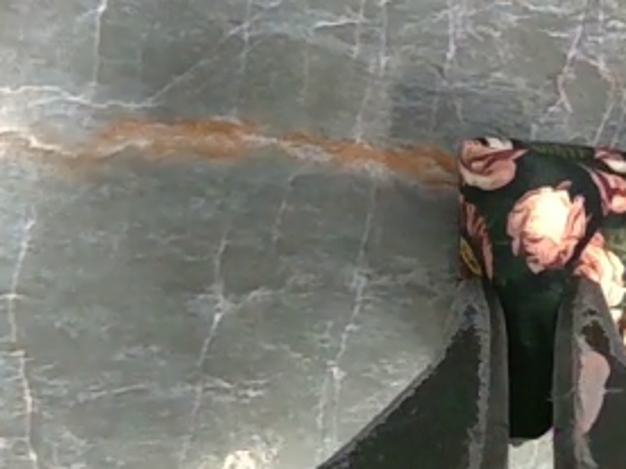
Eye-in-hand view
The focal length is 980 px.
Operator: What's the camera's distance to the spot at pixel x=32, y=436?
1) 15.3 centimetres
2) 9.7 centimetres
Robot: 1
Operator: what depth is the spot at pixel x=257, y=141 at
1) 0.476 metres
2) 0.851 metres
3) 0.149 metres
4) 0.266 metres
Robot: 3
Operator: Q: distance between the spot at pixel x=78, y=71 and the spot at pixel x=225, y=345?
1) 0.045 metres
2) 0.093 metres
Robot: 1
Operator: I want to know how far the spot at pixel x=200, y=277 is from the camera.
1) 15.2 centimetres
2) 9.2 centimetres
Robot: 1
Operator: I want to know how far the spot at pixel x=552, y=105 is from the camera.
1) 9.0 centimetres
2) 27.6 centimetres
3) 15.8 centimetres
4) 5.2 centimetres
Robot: 3
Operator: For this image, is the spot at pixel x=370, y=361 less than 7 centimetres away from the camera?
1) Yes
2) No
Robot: 2
